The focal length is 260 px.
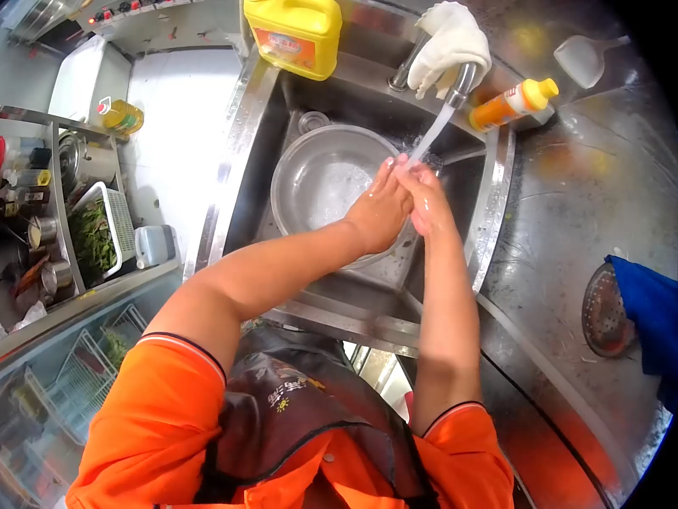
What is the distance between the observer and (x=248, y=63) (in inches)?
15.11

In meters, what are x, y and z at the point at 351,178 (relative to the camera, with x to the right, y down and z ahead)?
(0.038, -0.206, 0.688)

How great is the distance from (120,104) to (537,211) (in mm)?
1647

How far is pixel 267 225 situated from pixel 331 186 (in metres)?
0.207

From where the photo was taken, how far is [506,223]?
0.497 m

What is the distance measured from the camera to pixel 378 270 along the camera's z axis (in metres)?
0.727

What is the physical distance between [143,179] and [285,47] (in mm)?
1261

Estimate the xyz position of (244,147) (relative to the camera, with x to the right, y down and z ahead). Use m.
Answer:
(-0.168, -0.201, 0.428)

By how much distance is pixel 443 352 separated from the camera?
0.310 m

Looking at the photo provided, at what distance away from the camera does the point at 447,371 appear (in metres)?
0.294

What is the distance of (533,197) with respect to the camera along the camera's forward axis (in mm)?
419

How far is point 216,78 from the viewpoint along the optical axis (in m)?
1.030

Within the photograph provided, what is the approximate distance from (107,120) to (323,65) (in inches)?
48.90

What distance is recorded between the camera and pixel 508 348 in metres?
0.391

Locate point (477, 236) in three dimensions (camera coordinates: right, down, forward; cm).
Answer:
(29.5, -4.1, 49.5)

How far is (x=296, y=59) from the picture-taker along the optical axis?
34.2 cm
